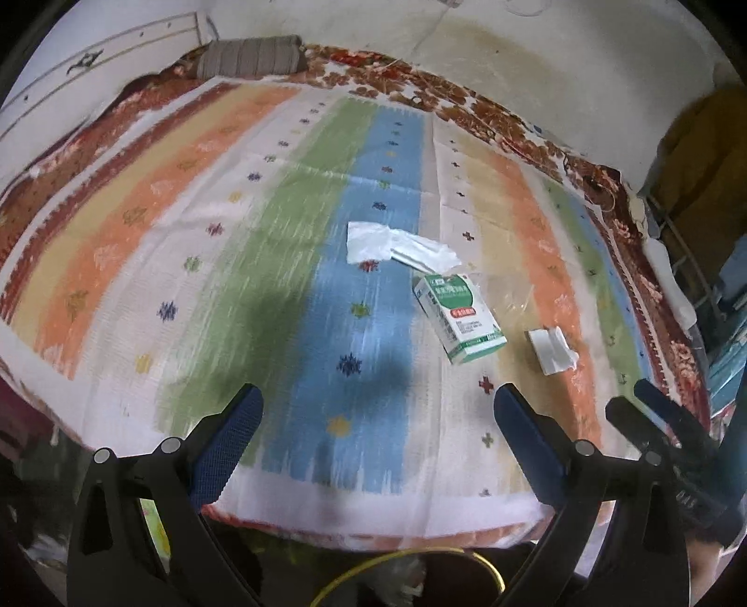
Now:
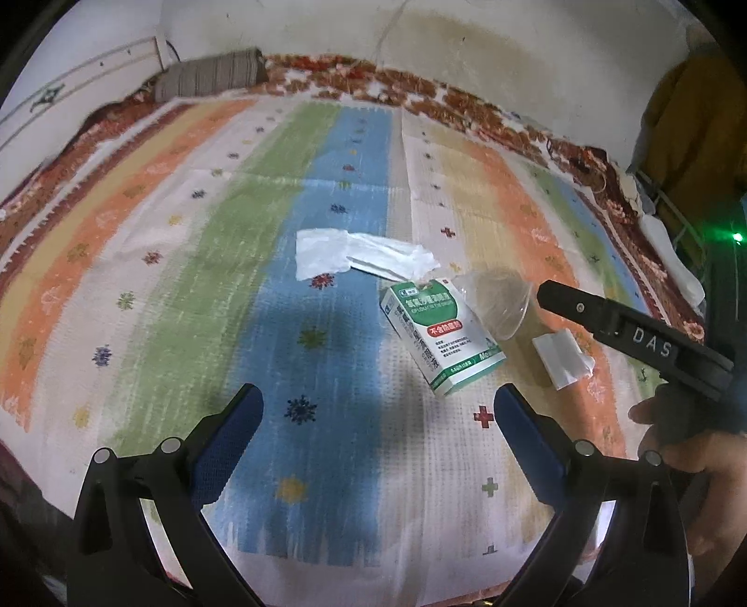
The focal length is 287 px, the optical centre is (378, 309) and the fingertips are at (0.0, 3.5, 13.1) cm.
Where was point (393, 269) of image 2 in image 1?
[424, 262]
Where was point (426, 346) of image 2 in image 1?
[448, 324]
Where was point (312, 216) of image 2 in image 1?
[357, 210]
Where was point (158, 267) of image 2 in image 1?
[221, 238]
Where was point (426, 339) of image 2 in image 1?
[449, 318]
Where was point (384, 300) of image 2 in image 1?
[417, 286]
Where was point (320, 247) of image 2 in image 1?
[368, 237]
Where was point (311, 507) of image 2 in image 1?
[352, 442]
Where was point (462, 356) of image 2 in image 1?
[475, 334]
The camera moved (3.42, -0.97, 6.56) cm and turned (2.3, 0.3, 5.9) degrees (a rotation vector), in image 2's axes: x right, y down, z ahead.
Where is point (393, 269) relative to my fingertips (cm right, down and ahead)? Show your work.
Match in image 1: (424, 262)
Lens distortion: small
Without the rotation = (424, 262) rotated by (-2.3, -0.3, -5.9) degrees = (418, 269)
Shift in x = 418 − 393 = 25 px
Pixels from centre = 418 − 378 = 40 px
Depth = (focal length × move right − pixels from centre × move ahead) / shift = (287 × 3.42 − 40 × 6.56) / 25 = (981.54 − 262.4) / 25 = 719.14 / 25 = 28.8 cm
Right of the camera = (x − centre x) × depth / focal length = (393 − 378) × 28.8 / 287 = 1.5 cm
Down from the camera = (y − centre y) × depth / focal length = (269 − 309) × 28.8 / 287 = -4.0 cm
Offset = (right, down, depth) − fingertips = (1.5, -4.0, 28.8) − (0.0, 3.5, 13.1) = (1.5, -7.5, 15.7) cm
If I closed now, would that point be between the fingertips? no
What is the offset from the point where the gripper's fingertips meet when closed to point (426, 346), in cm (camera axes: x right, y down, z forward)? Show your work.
Match in image 1: (448, 324)
Lens distortion: too large to triangulate
Depth ≈ 21.5 cm
Right of the camera ≈ 3.7 cm
Down from the camera ≈ 2.9 cm
Offset = (right, down, depth) − fingertips = (3.7, 2.9, 21.5) − (0.0, 3.5, 13.1) = (3.7, -0.6, 8.4) cm
If I closed now, would that point be between the fingertips? no
